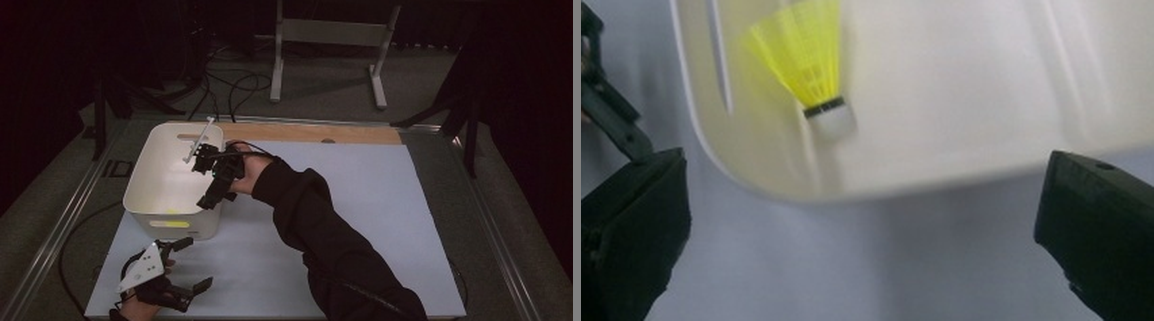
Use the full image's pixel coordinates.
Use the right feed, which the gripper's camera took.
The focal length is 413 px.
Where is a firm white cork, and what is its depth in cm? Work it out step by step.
Location: (829, 118)
Endpoints: (816, 132), (852, 114)
Size in the image = sqrt((852 - 816)^2 + (132 - 114)^2) = 40 px
Actual size ≈ 2.6 cm
Distance from the camera = focal length * actual size / size in the image = 413 * 2.6 / 40 = 26.8 cm
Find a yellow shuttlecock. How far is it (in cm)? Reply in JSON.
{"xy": [810, 53], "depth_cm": 25.4}
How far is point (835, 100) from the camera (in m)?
0.25
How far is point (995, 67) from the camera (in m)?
0.29
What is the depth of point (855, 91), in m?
0.28
